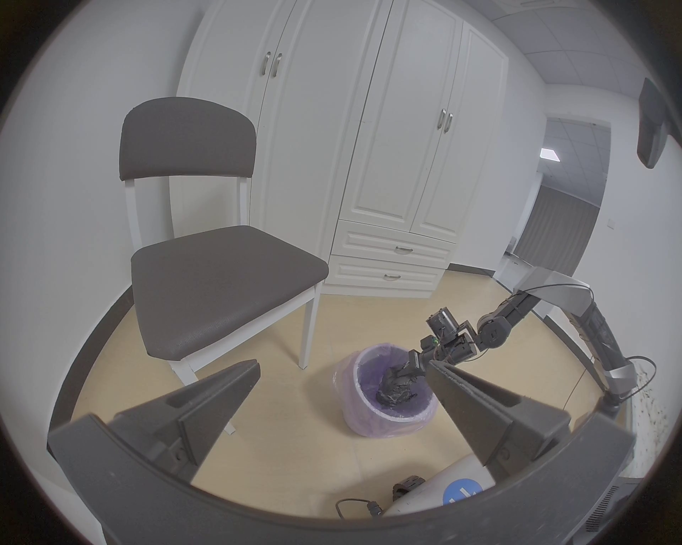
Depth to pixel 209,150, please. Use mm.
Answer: I'd estimate 365 millimetres.
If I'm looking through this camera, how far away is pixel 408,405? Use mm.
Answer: It's 430 millimetres away.
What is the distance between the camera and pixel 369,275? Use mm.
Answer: Around 1051 millimetres.
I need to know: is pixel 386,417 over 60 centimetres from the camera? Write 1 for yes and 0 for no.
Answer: 0
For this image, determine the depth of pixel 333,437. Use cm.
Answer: About 44.3 centimetres.
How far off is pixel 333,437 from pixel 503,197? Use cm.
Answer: Roughly 246.6 centimetres.
